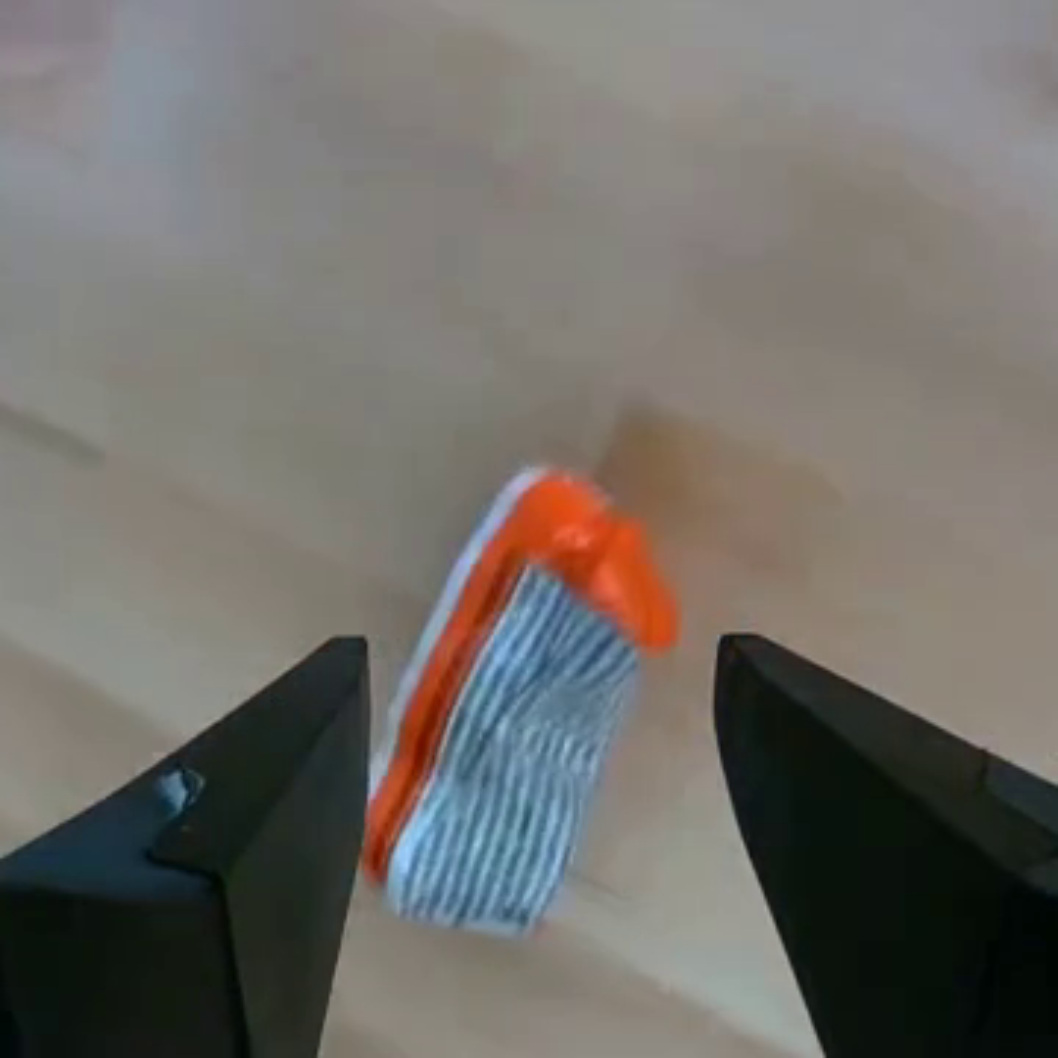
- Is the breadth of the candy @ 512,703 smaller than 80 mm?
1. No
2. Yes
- 2.
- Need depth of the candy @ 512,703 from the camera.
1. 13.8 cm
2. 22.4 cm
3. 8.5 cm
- 1.
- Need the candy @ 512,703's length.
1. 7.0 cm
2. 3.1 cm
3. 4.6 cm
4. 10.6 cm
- 1.
